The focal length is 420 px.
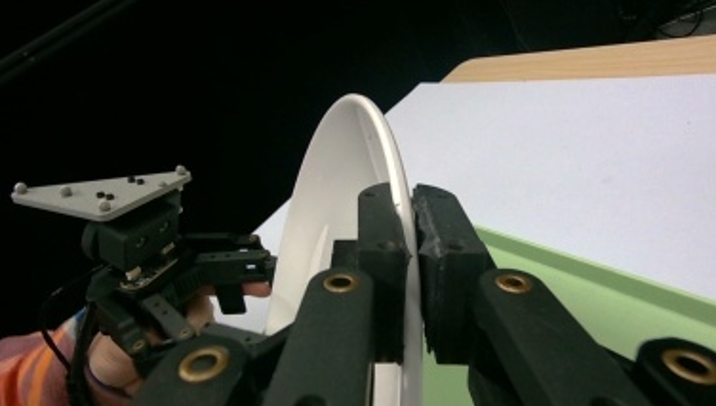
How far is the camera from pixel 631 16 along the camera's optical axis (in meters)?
1.54

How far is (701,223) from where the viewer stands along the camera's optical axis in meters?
0.25

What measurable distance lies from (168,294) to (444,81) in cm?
55.0

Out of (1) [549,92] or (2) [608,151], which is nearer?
(2) [608,151]

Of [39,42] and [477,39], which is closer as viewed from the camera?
[39,42]

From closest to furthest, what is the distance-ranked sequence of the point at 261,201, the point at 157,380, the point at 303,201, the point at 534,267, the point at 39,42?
the point at 157,380 < the point at 303,201 < the point at 534,267 < the point at 39,42 < the point at 261,201

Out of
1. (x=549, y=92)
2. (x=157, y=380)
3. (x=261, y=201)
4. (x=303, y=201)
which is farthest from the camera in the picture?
(x=261, y=201)

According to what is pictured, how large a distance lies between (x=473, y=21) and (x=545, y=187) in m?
1.33

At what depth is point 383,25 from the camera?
4.505 ft

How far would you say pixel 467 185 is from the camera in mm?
405

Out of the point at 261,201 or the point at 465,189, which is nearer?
the point at 465,189

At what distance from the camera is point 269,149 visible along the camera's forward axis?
125.6 centimetres

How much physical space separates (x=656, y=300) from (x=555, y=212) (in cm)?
10.7

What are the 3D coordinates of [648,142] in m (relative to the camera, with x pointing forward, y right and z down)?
(0.322, 0.232, -0.049)

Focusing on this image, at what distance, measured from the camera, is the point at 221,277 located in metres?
0.27

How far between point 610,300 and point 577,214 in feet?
0.27

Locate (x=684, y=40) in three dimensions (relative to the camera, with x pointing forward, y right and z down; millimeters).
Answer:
(424, 347, -172)

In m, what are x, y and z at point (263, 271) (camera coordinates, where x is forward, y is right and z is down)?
(0.270, -0.061, 0.044)

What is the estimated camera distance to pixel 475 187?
1.304 ft

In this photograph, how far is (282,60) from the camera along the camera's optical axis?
4.005 feet

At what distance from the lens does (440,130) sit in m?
0.52

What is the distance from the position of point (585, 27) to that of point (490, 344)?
176.7 cm

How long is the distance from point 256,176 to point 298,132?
18.8 cm
